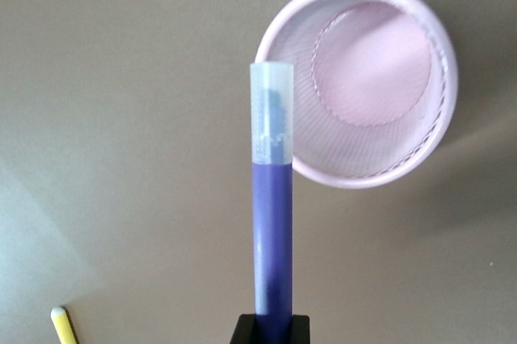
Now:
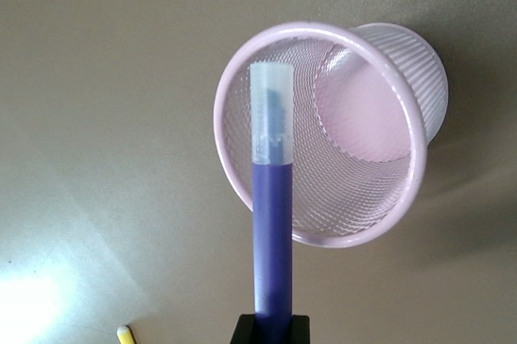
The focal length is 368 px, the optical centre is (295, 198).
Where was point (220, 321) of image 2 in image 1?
[182, 291]
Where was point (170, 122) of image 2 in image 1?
[147, 79]
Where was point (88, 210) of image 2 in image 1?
[24, 176]
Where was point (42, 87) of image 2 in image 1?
out of view
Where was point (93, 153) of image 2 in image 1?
[39, 110]
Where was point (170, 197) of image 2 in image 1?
[137, 161]
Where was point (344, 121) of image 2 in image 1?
[339, 86]
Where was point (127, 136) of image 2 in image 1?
[89, 92]
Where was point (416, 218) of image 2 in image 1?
hidden
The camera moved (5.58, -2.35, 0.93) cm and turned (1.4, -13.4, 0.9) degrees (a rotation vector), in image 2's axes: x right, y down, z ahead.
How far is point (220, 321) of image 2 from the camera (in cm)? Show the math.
Match in image 1: (182, 291)
Lens distortion: small
Corrected for the turn = (182, 291) rotated by (-1.4, 13.4, -0.9) degrees = (272, 298)
Disparity in x = 272 - 220 = 52 px
Pixels from centre = 272 - 295 = -23 px
Depth = (focal length * move right - pixels from centre * move ahead) / disparity = (368 * 5.58 - (-23) * 0.93) / 52 = (2053.44 - (-21.39)) / 52 = 2074.83 / 52 = 39.9 cm
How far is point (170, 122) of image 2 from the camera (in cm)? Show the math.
Match in image 1: (147, 79)
Lens distortion: small
Corrected for the turn = (147, 79) rotated by (-1.4, 13.4, -0.9) degrees = (239, 97)
Disparity in x = 239 - 170 = 69 px
Pixels from centre = 239 - 295 = -56 px
Depth = (focal length * move right - pixels from centre * move ahead) / disparity = (368 * 5.58 - (-56) * 0.93) / 69 = (2053.44 - (-52.08)) / 69 = 2105.52 / 69 = 30.5 cm
